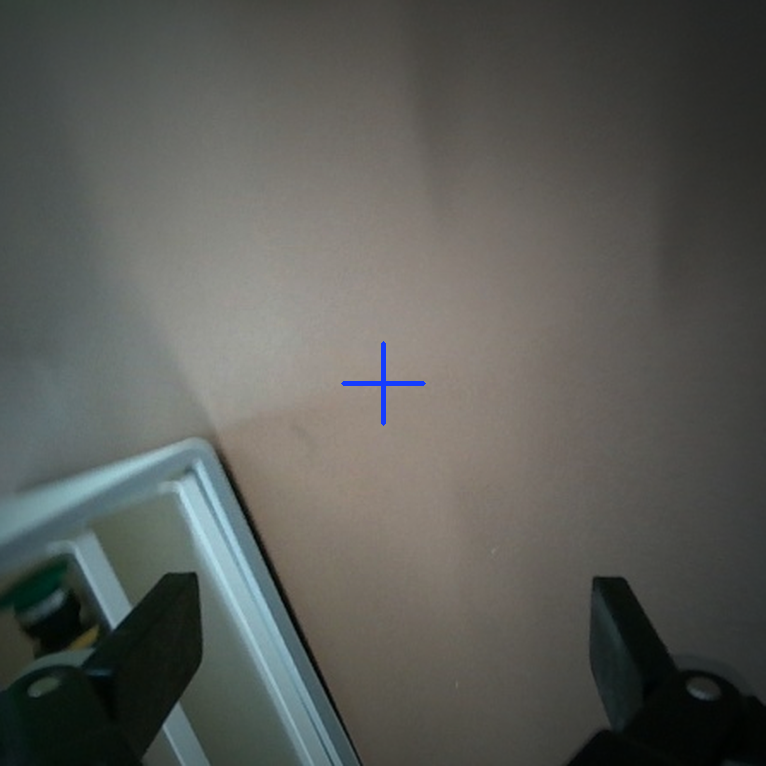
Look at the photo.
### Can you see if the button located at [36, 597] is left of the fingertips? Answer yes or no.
Yes.

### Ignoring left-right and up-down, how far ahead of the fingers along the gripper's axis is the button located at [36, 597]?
18.2 cm.

